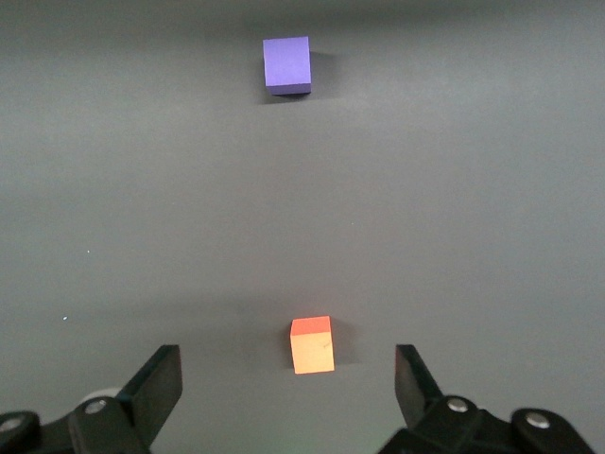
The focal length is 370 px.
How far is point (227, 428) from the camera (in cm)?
63.1
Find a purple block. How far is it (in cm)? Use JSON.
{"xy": [286, 54], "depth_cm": 48.6}
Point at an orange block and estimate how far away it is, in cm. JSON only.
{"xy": [309, 333], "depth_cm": 54.7}
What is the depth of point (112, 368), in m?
0.621
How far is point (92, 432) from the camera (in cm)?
9.6
